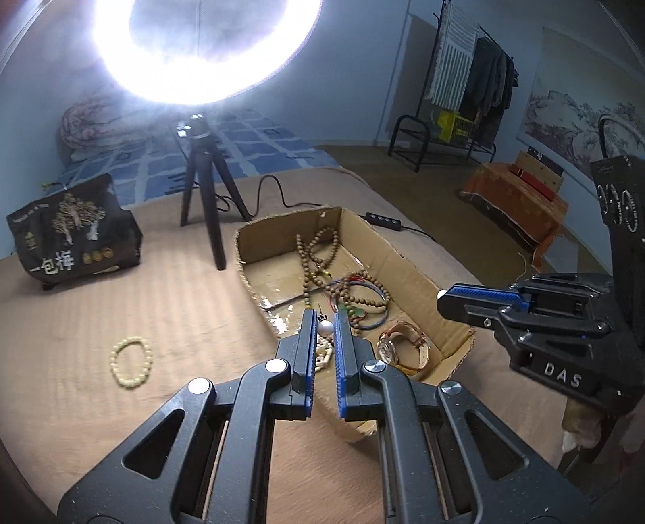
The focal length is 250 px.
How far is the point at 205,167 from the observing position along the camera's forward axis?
274 mm

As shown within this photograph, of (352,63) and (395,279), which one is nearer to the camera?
(395,279)

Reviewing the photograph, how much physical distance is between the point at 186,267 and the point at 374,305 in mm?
255

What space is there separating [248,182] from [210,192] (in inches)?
9.04

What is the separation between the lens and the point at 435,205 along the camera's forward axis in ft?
4.407

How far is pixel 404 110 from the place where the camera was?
191.4cm

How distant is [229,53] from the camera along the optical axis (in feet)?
0.630

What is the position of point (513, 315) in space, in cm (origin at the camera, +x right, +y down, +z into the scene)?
(10.1, 3.2, 10.0)

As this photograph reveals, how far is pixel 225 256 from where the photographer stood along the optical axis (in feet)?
1.108

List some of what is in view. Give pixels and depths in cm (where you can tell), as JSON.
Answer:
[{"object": "long wooden bead string", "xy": [318, 249]}, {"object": "watch", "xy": [393, 348], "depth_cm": 22.8}, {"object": "black tripod", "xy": [203, 194], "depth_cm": 28.6}, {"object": "open cardboard box", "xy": [406, 262], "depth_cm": 29.1}, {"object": "cream bead bracelet", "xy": [131, 363]}, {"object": "dark printed bag", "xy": [74, 233]}]

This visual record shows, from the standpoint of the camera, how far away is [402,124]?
6.004ft

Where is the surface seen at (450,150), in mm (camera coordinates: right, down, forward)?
(1427, -1166, 2342)

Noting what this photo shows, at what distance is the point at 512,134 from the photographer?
2.144 metres

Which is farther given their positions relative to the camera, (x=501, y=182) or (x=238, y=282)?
(x=501, y=182)

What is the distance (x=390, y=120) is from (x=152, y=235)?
216.0 cm

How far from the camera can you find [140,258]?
301 mm

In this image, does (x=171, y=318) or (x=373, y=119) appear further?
(x=373, y=119)

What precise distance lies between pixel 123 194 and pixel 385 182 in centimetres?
136.6
